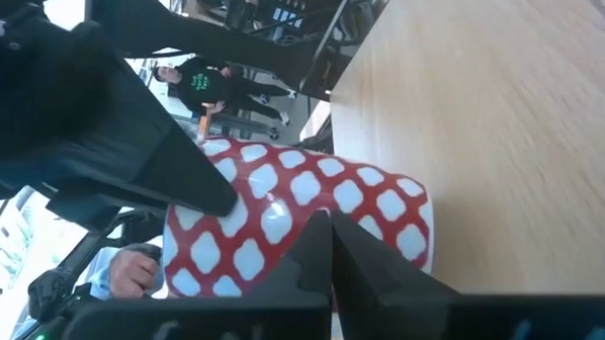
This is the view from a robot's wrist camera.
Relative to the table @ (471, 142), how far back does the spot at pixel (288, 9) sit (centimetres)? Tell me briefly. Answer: The gap is 178.8 cm.
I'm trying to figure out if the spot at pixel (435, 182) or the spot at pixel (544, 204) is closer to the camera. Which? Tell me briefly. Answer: The spot at pixel (544, 204) is the nearer one.
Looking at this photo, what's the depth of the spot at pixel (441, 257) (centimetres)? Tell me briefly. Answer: Estimated at 16.2 cm.
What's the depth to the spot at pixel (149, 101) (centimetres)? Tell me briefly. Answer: I'd say 12.8 cm.
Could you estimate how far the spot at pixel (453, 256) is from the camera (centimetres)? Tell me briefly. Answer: Estimated at 15.4 cm.
